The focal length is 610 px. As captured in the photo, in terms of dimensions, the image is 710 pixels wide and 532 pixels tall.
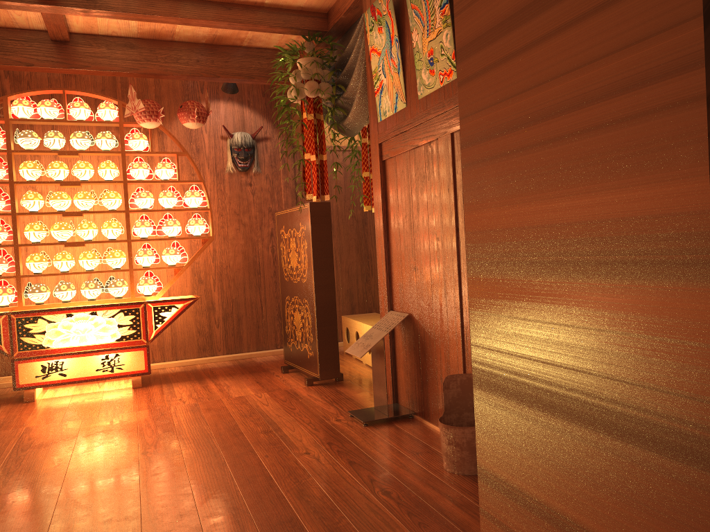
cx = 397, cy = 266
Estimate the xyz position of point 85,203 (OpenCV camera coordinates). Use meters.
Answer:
(-2.28, -0.46, 4.48)

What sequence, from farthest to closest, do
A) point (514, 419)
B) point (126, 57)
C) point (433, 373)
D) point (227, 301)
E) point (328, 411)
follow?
point (227, 301)
point (126, 57)
point (328, 411)
point (433, 373)
point (514, 419)

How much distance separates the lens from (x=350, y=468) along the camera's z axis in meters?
2.57

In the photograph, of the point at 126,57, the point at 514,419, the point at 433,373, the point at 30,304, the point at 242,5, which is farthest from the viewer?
the point at 30,304

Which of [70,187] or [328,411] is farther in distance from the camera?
[70,187]

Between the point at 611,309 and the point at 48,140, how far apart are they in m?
4.94

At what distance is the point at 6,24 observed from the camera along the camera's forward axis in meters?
4.06

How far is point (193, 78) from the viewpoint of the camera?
4655 millimetres

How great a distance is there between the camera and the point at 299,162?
409 cm

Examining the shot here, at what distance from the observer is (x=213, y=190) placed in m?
5.44

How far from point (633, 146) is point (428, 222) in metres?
2.75

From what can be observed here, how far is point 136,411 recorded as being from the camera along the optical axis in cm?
374

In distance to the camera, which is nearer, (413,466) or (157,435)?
(413,466)

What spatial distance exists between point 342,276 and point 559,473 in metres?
5.64

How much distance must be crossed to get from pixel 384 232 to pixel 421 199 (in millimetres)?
476

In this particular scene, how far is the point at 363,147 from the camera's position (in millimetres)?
5101

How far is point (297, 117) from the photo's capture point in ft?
18.8

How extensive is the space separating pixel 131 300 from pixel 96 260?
1.25 feet

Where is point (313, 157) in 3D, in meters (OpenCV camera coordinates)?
(-0.58, -0.74, 4.21)

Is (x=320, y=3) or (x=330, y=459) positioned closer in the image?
(x=330, y=459)

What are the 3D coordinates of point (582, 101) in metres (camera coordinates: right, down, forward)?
(0.09, -0.08, 0.29)

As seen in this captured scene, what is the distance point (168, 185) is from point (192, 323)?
1215 millimetres

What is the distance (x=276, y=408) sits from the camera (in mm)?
3640
